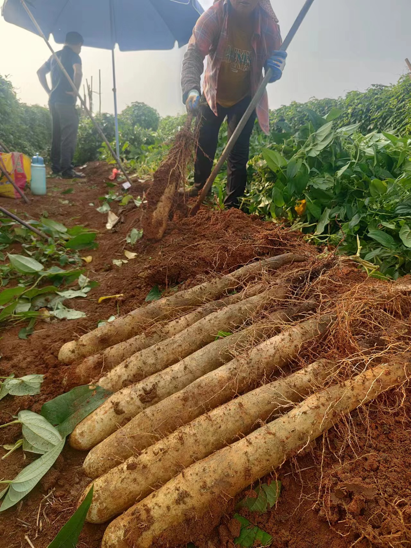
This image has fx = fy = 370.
Operator: Looking at this photo, what's the depth of the person in black shirt at (x=63, y=104)? Report lengths in meters. Roughly is fine.
Robot: Around 4.6 m
Operator: What is the depth value of the blue water bottle? Report lengths in meters. Roughly is fine.
Robot: Around 3.7 m
Operator: Compute the depth difference, the spot at (x=390, y=256) minus the spot at (x=312, y=344). Report lengths in meters. Roughly is fine.
Robot: Around 0.4 m
Operator: the camera and the dark trousers at (x=211, y=147) less than 4 m apart? True or false?
Robot: True
Operator: Estimate, in the real 3D scene, the distance from the person in black shirt at (x=63, y=104) to the blue water bottle at (x=38, y=176). Report lengths in meters. Roughly is fine.
Robot: Around 1.5 m
Operator: From this vantage point, how far off is the spot at (x=349, y=230)? Report lengths in meters. Roughly is fine.
Robot: Around 2.0 m
Operator: Give me the direct distance from the spot at (x=312, y=344) to the dark trousers at (x=211, y=147). Report lengths in meters. Roughly is fine.
Robot: Around 1.9 m
Operator: How far into the scene is the spot at (x=223, y=316), counting from the camera? Report lengths in meters. Roughly is fine.
Robot: Around 1.5 m
